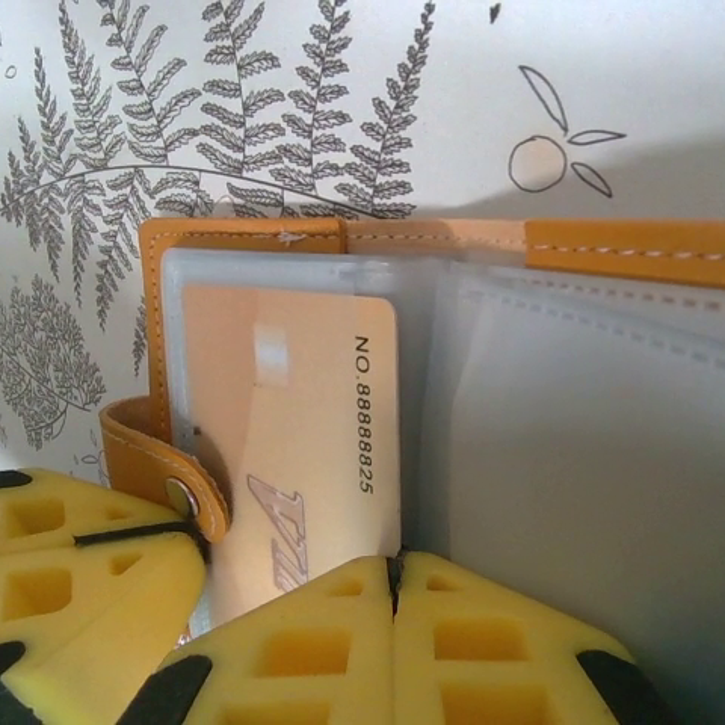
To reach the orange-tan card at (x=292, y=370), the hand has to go left.
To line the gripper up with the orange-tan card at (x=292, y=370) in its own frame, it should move 1.6 centimetres left and 2.9 centimetres up.
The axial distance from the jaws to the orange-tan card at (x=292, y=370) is 1.9 centimetres.
